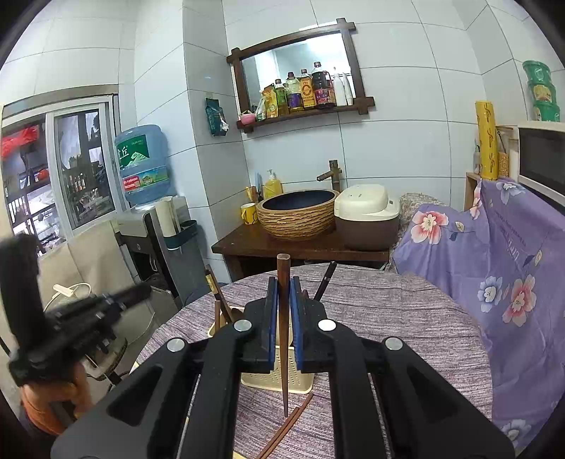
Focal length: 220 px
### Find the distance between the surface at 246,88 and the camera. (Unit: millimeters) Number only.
1092

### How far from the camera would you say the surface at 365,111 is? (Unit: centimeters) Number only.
90.2

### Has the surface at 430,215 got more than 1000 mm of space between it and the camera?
nope

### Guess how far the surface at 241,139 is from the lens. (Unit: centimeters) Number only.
122.9

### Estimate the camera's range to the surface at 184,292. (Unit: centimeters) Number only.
103.6

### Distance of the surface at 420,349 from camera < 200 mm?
nope

